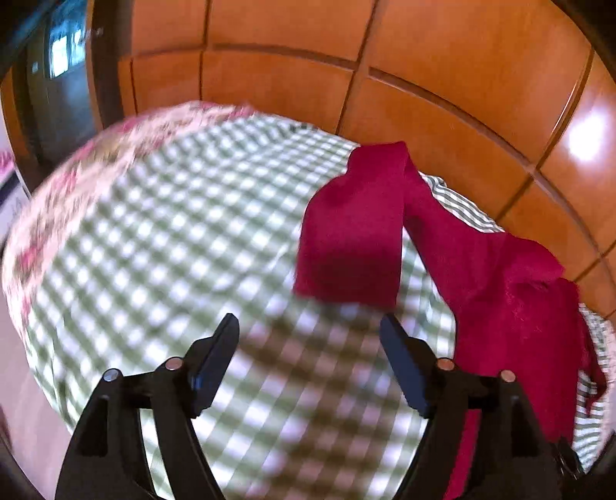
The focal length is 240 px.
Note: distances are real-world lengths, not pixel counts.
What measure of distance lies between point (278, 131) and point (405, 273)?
1.016ft

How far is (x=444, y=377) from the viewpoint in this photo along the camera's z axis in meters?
0.063

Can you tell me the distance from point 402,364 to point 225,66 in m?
0.635

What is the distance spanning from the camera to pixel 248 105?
467mm

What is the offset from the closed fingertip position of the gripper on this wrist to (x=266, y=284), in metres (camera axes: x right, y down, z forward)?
(-0.033, -0.012, 0.067)

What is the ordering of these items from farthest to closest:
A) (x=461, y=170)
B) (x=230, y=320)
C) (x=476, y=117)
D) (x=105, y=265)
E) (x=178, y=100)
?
(x=178, y=100)
(x=461, y=170)
(x=476, y=117)
(x=105, y=265)
(x=230, y=320)

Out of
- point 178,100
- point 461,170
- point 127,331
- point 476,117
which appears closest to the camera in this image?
point 127,331

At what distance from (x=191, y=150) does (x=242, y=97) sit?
0.281 metres

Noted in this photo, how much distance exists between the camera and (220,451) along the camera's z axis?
0.112 meters

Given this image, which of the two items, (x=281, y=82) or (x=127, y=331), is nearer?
(x=127, y=331)

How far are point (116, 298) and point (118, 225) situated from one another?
0.287 ft

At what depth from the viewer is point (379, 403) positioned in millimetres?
153

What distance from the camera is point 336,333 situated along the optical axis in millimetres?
184

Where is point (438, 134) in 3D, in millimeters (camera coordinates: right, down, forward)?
(251, -232, 352)

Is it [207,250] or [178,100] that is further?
[178,100]

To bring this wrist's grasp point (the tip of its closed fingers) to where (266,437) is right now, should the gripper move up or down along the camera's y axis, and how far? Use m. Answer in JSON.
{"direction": "down", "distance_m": 0.088}

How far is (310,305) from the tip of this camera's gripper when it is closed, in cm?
6.4

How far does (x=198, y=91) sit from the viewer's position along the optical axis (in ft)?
1.541

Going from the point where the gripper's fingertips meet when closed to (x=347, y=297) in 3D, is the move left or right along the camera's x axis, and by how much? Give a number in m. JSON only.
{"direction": "right", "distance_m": 0.036}

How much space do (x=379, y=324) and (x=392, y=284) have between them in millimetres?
37

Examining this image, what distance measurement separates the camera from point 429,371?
69 mm

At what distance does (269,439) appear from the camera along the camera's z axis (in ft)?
0.409

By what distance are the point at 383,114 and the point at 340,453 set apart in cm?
50.0

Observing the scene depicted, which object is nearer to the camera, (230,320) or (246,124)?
(230,320)

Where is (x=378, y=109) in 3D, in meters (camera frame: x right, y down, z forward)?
(0.140, -0.283, 0.374)

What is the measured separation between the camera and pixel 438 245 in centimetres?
24.2

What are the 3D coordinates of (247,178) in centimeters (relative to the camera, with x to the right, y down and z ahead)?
(-7.1, -9.5, 27.2)
